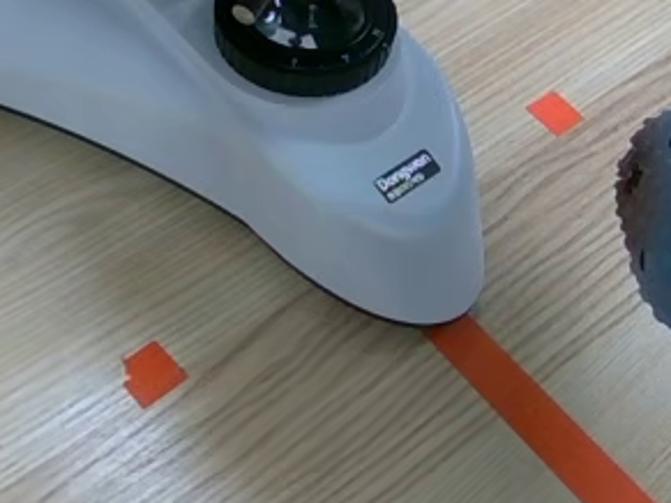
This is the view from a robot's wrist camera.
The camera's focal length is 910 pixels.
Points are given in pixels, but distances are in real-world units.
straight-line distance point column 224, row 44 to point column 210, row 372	12 centimeters
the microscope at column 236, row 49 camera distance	30 centimeters
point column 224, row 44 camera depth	31 centimeters
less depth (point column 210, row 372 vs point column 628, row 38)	Point column 210, row 372
